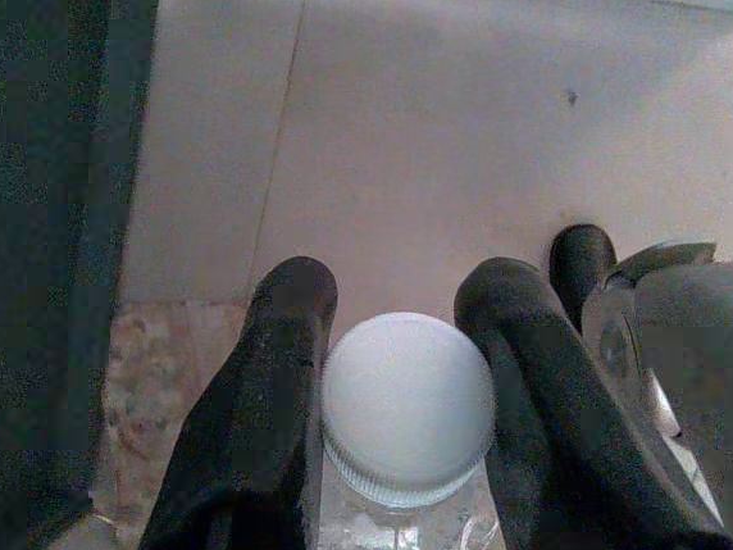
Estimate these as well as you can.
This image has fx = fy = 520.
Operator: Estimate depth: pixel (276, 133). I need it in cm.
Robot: About 65.0 cm.
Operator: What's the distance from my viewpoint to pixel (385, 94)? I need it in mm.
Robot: About 622 mm.
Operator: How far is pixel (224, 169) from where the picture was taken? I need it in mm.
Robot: About 664 mm.
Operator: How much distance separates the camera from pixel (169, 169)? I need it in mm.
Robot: About 673 mm.
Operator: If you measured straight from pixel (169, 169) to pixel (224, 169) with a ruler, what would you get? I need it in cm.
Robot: About 7.1 cm.
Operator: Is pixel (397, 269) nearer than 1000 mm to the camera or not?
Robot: Yep.
